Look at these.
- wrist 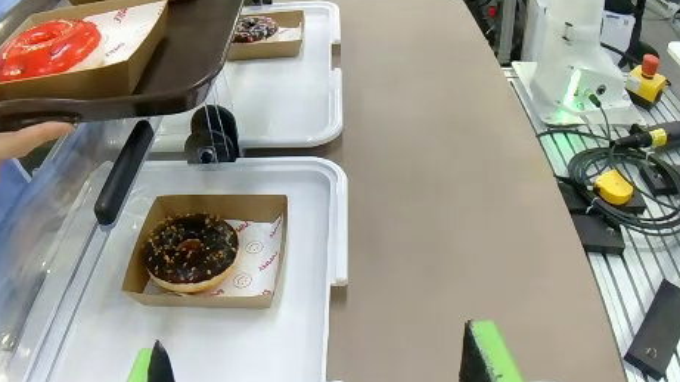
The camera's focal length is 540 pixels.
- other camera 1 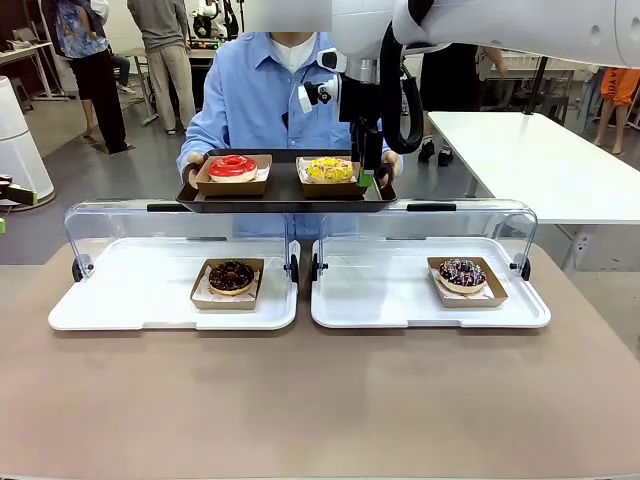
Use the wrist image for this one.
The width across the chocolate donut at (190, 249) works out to 0.091 meters.
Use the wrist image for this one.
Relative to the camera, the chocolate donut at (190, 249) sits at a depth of 0.501 meters.
